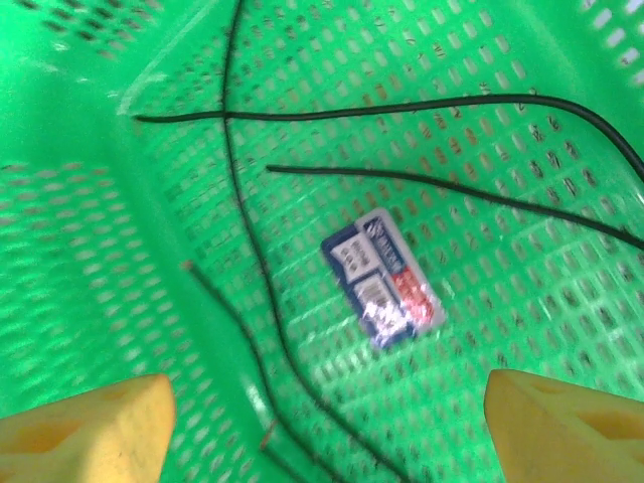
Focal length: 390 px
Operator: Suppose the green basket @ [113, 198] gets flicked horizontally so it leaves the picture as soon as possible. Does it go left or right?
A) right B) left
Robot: B
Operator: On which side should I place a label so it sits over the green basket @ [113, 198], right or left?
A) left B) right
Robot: A
